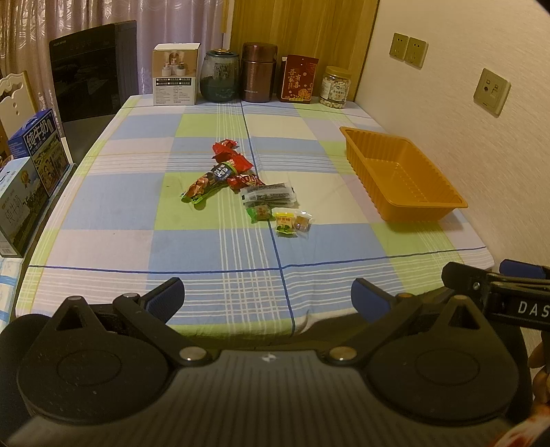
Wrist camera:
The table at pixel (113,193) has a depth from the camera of 39.8 cm.
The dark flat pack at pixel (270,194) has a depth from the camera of 41.4 cm.
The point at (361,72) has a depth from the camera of 84.0 cm.
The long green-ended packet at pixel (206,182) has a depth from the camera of 41.1 cm.
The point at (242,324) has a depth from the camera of 27.7 cm.
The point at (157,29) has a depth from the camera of 118.1 cm.
